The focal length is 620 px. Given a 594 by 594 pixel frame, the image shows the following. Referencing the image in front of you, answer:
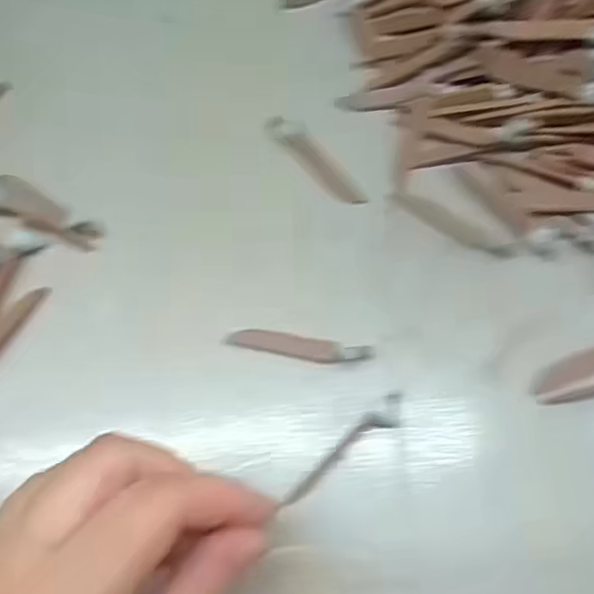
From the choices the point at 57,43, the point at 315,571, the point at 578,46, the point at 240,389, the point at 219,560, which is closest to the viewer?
the point at 219,560

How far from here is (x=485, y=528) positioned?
0.767 feet

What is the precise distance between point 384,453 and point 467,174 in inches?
5.21

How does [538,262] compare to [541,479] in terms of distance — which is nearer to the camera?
[541,479]

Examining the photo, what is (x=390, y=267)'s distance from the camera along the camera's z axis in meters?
0.267

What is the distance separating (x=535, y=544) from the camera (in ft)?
0.764

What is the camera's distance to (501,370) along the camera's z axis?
255mm

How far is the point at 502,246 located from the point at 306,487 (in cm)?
13.3

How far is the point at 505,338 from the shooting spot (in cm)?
26.0

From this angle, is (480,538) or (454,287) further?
(454,287)

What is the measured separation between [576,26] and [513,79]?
0.109 feet

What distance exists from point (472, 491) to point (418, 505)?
2.2 centimetres

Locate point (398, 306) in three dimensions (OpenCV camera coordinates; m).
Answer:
(0.043, 0.004, 0.262)

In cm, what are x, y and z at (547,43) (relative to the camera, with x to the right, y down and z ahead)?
(11.5, -11.6, 28.4)

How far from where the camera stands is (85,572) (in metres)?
0.157

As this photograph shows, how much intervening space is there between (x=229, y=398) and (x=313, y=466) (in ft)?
0.144

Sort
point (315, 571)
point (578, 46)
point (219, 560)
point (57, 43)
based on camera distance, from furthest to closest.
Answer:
point (57, 43) → point (578, 46) → point (315, 571) → point (219, 560)

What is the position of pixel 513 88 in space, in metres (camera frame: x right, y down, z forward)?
(0.100, -0.097, 0.286)

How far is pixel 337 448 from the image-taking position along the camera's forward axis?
241 mm

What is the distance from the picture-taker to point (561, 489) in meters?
0.239

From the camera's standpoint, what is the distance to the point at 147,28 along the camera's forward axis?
322 mm

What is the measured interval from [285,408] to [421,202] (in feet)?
0.364
